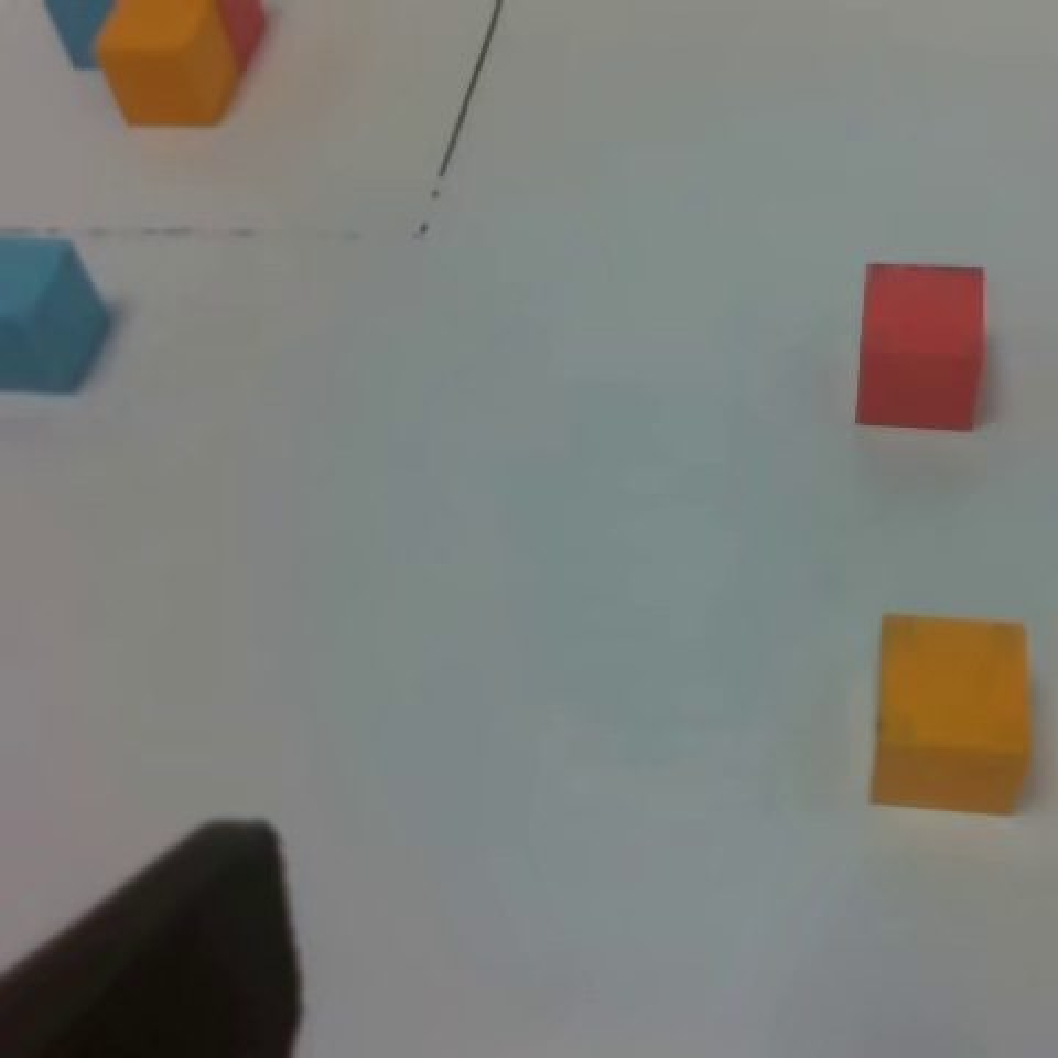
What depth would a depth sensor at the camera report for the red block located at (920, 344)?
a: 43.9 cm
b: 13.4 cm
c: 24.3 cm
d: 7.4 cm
a: 43.9 cm
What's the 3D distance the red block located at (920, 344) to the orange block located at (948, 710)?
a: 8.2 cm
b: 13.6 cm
b: 13.6 cm
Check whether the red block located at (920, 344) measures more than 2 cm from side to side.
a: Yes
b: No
a: Yes
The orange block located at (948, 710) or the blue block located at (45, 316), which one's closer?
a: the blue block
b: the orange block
b: the orange block
